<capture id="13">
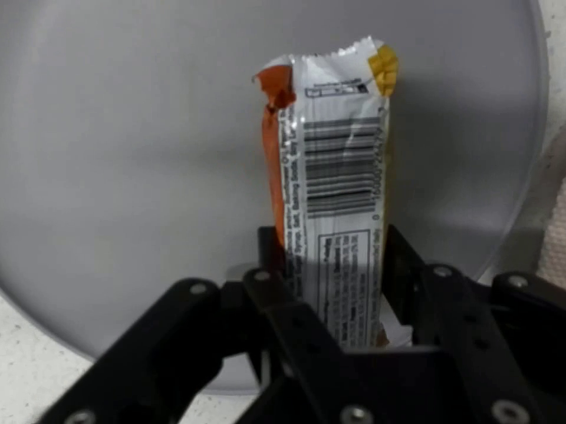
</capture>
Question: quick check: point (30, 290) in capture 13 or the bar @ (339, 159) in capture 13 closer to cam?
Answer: The bar @ (339, 159) in capture 13.

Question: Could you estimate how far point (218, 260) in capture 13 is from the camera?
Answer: 9 inches.

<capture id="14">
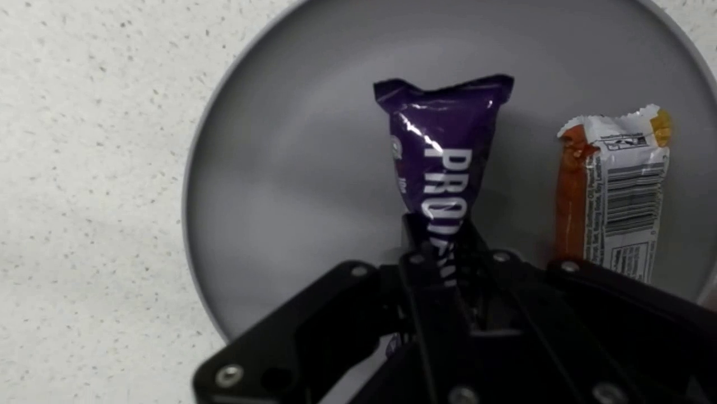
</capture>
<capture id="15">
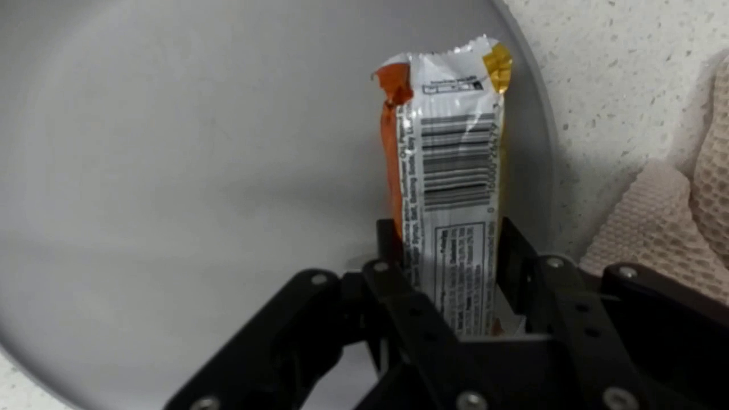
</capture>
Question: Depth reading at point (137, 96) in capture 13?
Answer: 7 inches.

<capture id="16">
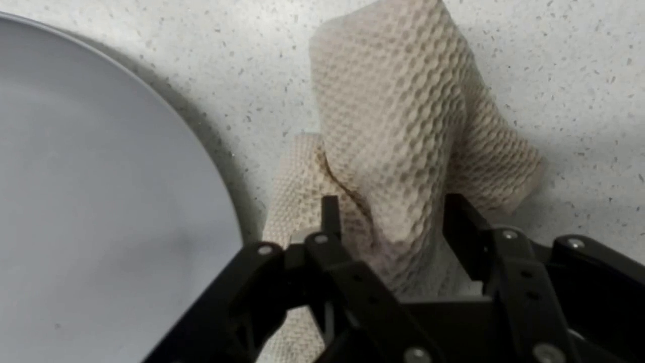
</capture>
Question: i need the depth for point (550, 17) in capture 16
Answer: 8 inches.

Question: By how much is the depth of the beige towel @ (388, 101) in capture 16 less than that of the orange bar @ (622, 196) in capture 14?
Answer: 2 inches.

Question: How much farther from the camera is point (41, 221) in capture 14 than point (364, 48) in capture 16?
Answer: 3 inches.

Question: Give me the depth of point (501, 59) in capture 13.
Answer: 8 inches.

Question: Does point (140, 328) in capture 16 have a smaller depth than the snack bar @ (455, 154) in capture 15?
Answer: No.

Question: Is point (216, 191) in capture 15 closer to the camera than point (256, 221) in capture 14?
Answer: Yes.

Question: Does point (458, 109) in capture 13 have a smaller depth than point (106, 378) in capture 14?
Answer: Yes.

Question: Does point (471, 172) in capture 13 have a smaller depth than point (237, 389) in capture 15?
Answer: No.

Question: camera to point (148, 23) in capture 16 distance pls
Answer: 8 inches.

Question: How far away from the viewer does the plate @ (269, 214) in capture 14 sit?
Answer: 9 inches.

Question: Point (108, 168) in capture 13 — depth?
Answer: 8 inches.

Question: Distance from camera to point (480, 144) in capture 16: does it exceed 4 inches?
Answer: Yes.

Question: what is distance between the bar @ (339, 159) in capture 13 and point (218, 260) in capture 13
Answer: 4 inches.

